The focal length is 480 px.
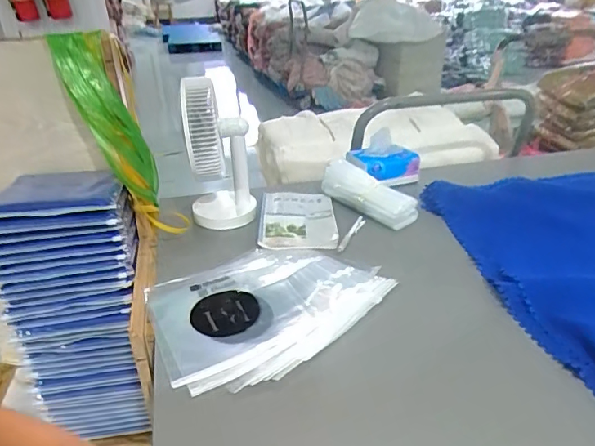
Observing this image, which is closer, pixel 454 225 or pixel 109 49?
pixel 109 49

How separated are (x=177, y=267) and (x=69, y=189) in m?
0.237

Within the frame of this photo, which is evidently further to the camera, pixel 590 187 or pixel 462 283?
pixel 590 187

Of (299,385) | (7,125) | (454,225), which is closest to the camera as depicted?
(299,385)

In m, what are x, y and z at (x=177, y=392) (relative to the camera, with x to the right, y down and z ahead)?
(-0.141, 0.200, 0.564)

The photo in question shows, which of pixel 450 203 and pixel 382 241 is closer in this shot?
pixel 382 241

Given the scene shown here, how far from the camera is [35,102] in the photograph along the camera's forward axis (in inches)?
27.62

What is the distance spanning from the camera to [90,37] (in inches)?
26.11

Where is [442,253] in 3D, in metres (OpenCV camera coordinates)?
(0.239, 0.050, 0.786)

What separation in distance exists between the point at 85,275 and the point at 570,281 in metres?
0.708

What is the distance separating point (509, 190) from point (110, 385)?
827 millimetres

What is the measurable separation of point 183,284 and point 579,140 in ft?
4.785

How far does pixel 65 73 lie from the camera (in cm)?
67.0

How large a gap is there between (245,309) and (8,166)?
45.4cm

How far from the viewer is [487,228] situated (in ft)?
2.774

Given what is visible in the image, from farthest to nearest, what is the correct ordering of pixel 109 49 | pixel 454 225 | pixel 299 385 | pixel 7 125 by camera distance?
pixel 454 225
pixel 7 125
pixel 109 49
pixel 299 385

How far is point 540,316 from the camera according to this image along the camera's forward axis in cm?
64.0

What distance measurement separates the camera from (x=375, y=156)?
3.345 ft

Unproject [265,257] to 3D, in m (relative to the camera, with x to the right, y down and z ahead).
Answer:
(-0.053, 0.057, 0.784)

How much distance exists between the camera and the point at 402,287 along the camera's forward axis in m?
0.711

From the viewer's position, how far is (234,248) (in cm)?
88.2

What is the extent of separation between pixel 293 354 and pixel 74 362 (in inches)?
15.79

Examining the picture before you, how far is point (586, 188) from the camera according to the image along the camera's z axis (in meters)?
0.973
